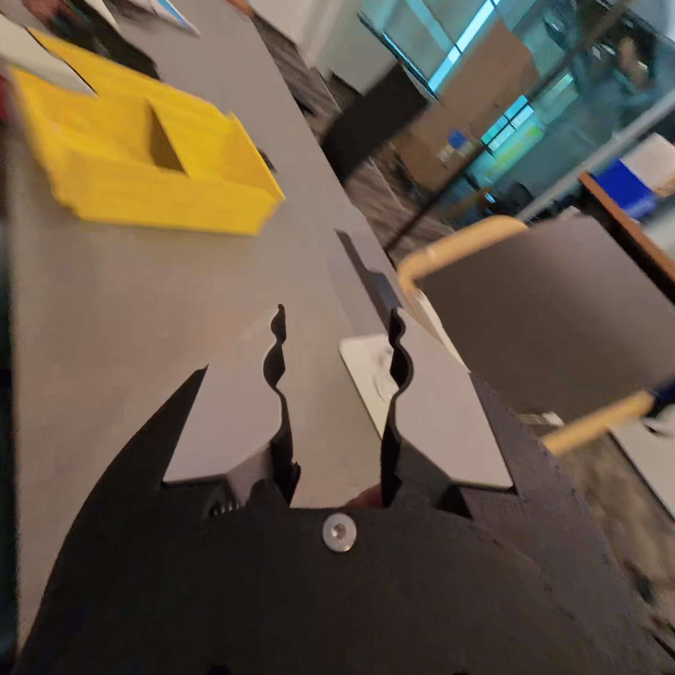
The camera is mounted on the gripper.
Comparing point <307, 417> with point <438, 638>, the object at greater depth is point <307, 417>.
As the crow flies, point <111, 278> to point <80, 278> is 1.2 in.
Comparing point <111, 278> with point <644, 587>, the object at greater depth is point <644, 587>.
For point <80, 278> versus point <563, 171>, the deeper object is point <563, 171>.
